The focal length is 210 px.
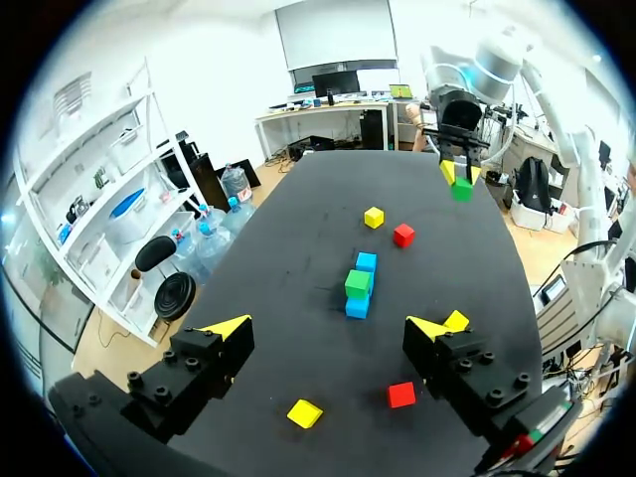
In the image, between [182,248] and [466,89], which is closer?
[466,89]

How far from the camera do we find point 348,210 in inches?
20.15

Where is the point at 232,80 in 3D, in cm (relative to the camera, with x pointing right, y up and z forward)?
(-121.5, 205.4, 185.0)

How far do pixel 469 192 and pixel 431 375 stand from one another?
30.3 cm

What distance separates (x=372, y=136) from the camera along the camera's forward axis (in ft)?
7.430

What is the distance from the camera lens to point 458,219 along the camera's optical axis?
0.430m

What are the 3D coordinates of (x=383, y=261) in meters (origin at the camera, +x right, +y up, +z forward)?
(0.104, -0.036, 0.383)

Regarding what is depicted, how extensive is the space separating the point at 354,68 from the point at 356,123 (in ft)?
3.176

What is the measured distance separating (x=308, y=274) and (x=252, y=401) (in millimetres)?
249

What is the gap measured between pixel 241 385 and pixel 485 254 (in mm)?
507

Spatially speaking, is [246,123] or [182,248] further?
[246,123]

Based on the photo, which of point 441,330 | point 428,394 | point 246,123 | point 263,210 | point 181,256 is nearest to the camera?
point 441,330

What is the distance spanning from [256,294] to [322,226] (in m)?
0.214

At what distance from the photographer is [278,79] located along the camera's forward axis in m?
2.522

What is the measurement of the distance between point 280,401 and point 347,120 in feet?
11.082

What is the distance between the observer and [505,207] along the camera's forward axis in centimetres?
149.1

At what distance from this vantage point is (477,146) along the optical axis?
0.273 metres

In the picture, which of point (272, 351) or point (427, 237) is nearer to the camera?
point (272, 351)

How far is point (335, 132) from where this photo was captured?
119.36 inches

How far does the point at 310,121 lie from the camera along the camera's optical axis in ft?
9.855

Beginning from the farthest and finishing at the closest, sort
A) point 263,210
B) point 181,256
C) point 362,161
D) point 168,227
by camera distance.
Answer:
point 168,227 → point 181,256 → point 362,161 → point 263,210

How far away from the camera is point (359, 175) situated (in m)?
0.634

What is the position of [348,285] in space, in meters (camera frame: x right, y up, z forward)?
(0.029, -0.060, 0.289)
